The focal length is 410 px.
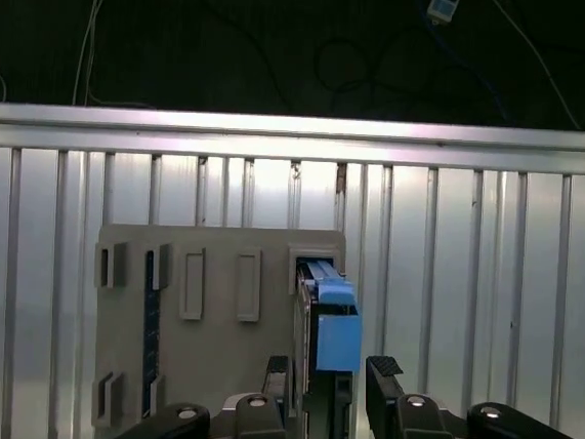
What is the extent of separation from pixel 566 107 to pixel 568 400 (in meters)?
1.12

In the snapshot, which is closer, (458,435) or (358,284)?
(458,435)

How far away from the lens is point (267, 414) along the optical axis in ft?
0.35

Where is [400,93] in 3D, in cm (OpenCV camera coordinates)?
(31.5, -36.7, 117.5)

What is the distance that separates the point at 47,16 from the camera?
1190mm

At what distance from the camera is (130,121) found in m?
0.35

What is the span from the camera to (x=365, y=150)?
13.82 inches

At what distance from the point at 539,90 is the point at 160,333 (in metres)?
1.28

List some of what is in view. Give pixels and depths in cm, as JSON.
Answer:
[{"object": "disk", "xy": [327, 319], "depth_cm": 19.1}]

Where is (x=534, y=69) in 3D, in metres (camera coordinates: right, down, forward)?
(0.719, -0.447, 1.176)

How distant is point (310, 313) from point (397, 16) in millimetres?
1202

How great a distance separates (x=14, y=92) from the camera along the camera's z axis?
1186mm

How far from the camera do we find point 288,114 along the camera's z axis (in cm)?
117.7

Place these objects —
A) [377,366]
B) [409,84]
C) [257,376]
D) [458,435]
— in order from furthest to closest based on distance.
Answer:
1. [409,84]
2. [257,376]
3. [377,366]
4. [458,435]

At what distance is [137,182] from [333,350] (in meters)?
0.24

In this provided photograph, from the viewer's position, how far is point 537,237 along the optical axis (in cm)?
35.1

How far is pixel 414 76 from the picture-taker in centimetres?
117.4

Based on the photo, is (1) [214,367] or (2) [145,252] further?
(1) [214,367]
